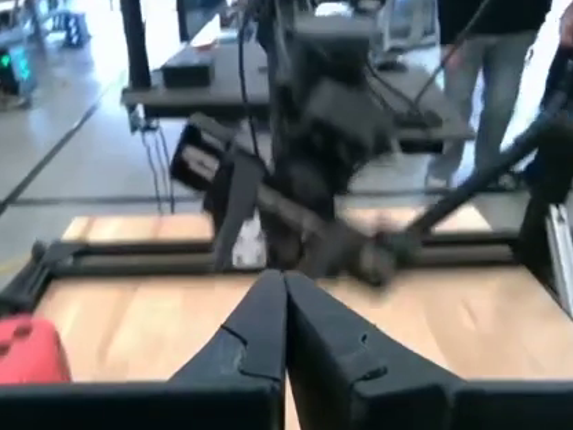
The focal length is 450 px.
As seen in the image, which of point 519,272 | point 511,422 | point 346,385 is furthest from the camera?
point 519,272

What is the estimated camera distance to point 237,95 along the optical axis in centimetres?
92.5

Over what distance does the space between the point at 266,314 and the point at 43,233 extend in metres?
2.403

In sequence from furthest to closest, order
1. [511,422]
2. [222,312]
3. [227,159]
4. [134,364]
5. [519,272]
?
[519,272], [222,312], [134,364], [227,159], [511,422]

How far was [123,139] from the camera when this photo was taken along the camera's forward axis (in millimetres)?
3155

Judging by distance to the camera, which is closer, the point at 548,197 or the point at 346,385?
the point at 346,385

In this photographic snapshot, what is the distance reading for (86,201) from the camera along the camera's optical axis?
241.3 centimetres

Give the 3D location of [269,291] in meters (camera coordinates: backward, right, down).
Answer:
(-0.093, -0.004, 0.016)

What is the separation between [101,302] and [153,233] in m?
0.156

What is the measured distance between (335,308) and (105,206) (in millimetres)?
2510

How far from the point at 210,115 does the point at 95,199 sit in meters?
1.771

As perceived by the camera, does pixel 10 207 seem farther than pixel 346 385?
Yes

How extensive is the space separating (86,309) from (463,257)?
1.779ft

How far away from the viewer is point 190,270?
0.646m

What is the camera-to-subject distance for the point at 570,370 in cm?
53.2

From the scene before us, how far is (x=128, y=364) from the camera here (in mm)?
505

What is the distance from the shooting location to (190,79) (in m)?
0.958

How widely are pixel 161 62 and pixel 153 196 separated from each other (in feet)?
5.151

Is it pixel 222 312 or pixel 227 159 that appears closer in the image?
pixel 227 159

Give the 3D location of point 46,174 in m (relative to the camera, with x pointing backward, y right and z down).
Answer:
(-2.671, -1.524, -0.257)

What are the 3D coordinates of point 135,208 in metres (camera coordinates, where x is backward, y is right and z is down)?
(-2.357, -0.824, -0.034)

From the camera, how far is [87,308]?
0.579m

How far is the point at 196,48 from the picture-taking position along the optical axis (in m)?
1.026
